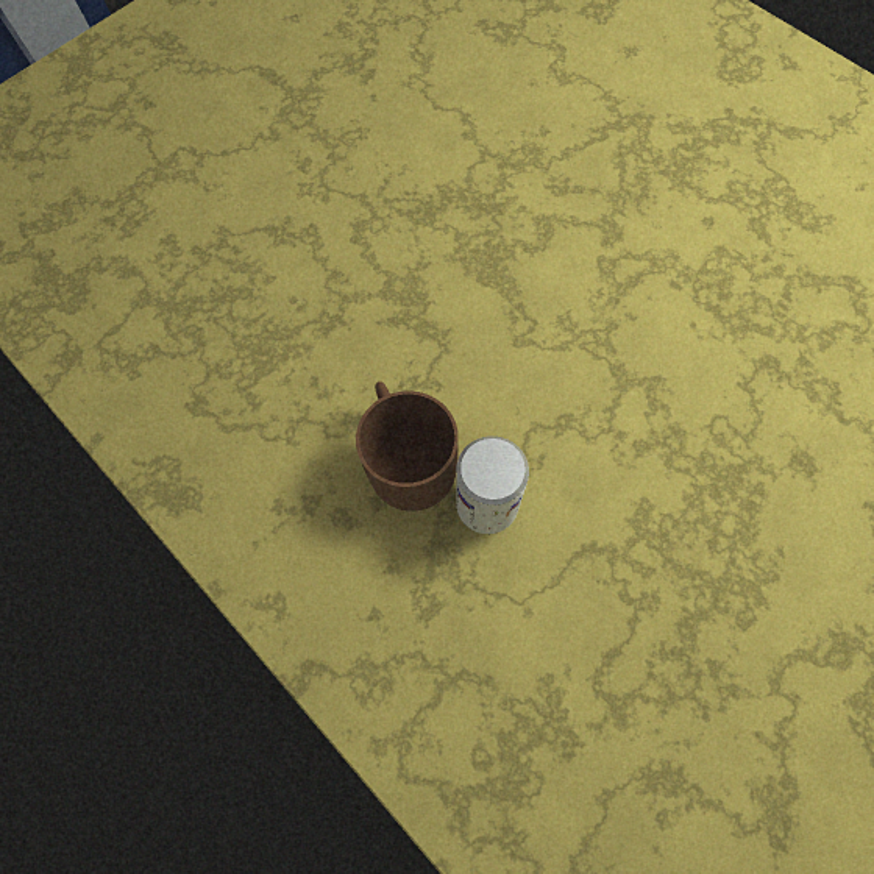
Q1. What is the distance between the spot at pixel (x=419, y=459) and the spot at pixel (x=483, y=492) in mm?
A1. 154 mm

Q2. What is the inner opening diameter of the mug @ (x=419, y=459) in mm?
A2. 92 mm

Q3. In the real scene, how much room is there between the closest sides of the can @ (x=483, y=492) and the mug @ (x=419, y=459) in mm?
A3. 7 mm

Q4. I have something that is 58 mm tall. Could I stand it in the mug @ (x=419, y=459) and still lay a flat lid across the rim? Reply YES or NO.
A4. YES

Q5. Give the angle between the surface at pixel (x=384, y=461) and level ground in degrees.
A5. 1 deg

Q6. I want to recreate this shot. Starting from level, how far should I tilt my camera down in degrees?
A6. 69 deg

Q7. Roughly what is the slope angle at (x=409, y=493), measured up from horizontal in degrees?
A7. 90 deg

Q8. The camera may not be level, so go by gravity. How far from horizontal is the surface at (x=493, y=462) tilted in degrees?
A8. 0 deg

